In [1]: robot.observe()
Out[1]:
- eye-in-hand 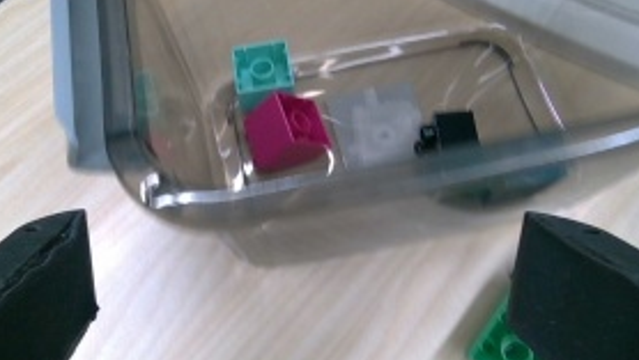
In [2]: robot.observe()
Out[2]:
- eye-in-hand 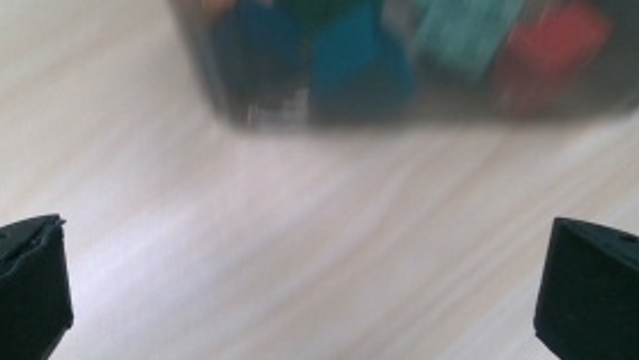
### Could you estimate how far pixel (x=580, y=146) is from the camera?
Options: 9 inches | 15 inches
9 inches

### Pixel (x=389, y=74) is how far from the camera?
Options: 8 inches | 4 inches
8 inches

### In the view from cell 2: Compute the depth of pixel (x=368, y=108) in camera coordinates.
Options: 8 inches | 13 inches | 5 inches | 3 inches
8 inches

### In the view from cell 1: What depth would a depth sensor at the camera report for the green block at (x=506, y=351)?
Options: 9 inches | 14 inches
9 inches

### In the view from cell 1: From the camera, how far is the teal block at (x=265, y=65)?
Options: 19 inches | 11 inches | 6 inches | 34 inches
11 inches

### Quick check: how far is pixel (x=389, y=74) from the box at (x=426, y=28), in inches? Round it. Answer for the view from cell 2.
1 inch

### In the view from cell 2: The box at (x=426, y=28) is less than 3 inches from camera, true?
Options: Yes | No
No

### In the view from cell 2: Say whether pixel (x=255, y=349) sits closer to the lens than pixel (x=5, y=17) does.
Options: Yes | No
Yes

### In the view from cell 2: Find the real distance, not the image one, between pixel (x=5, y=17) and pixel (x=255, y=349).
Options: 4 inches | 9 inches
9 inches

